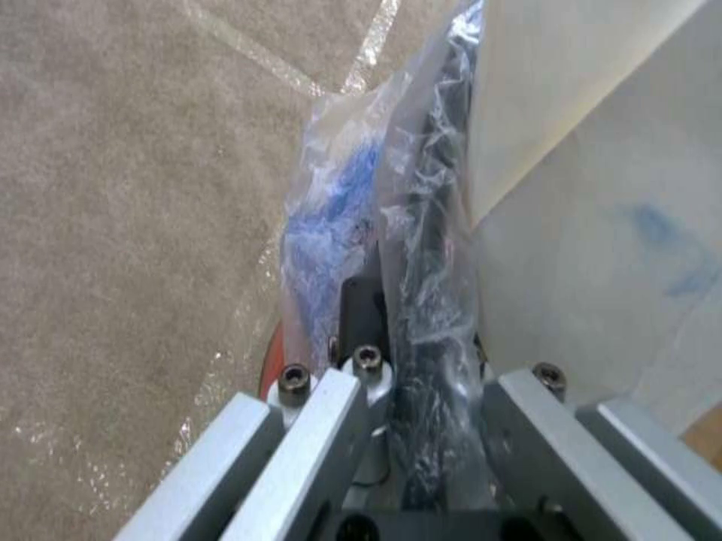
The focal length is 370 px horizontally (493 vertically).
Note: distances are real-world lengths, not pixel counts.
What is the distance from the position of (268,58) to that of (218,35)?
9.4 cm

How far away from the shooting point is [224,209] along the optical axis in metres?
0.525

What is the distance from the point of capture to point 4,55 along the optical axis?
508mm

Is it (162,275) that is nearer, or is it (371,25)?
(162,275)

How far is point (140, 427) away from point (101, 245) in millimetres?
183

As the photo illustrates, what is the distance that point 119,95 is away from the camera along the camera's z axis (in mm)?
545

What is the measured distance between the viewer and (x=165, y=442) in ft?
1.271

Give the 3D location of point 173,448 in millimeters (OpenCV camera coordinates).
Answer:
(-201, 147, 388)

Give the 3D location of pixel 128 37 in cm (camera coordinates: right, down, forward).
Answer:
(-38.3, -28.4, 59.7)

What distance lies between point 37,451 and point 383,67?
73.6 cm

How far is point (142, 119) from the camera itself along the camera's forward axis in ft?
1.775

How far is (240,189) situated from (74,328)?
0.245 metres

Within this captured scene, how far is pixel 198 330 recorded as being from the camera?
0.447 meters

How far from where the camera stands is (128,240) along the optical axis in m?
0.462

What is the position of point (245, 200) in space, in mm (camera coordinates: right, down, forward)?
(-171, -75, 543)

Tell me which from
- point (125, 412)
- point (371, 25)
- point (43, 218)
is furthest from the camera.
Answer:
point (371, 25)

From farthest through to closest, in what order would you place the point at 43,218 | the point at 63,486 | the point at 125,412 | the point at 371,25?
the point at 371,25, the point at 43,218, the point at 125,412, the point at 63,486

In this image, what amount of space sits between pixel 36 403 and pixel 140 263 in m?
0.149

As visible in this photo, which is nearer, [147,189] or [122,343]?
[122,343]

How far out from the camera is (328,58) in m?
0.744

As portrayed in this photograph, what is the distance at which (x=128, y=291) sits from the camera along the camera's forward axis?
437 millimetres

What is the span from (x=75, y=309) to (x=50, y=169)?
0.524 ft
